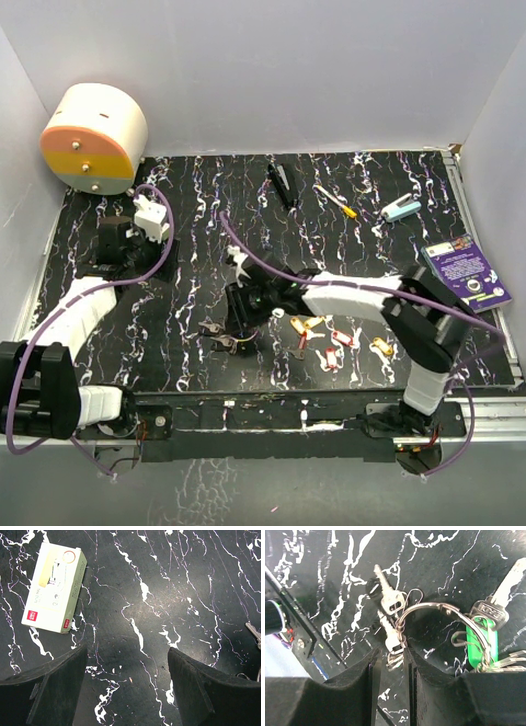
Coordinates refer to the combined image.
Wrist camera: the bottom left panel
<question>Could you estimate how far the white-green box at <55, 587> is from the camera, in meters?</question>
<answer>0.205</answer>
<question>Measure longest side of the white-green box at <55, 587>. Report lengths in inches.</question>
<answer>4.4</answer>
